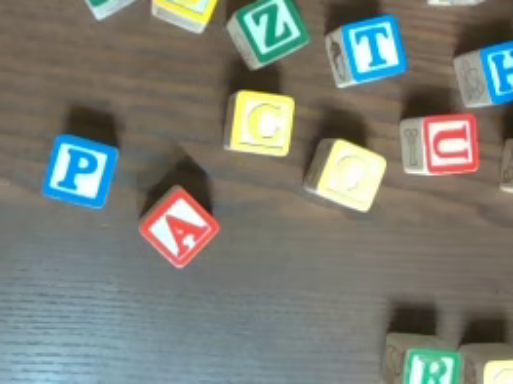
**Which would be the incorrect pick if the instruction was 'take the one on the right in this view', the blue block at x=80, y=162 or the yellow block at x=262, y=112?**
the blue block

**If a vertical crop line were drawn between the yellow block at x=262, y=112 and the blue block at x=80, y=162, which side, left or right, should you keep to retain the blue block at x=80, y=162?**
left

